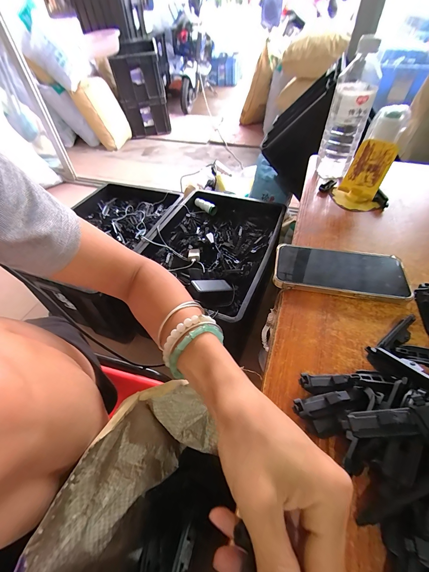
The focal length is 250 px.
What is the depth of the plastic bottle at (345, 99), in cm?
47.5
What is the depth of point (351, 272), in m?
0.339
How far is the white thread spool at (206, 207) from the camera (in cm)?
106.6
